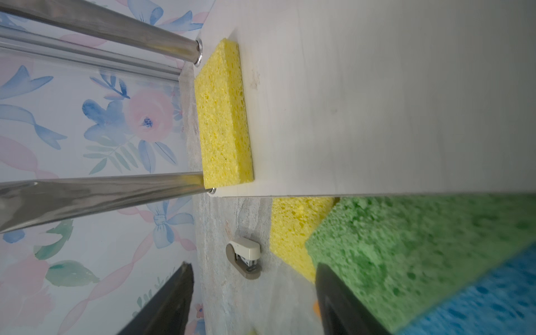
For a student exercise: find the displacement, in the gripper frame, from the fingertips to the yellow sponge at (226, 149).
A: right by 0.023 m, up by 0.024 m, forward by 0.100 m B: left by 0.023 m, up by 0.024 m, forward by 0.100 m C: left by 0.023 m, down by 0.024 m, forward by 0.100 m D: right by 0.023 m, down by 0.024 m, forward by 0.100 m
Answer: B
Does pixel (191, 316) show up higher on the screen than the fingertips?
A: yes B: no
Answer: B
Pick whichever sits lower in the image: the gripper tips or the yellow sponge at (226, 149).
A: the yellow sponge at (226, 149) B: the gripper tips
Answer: B
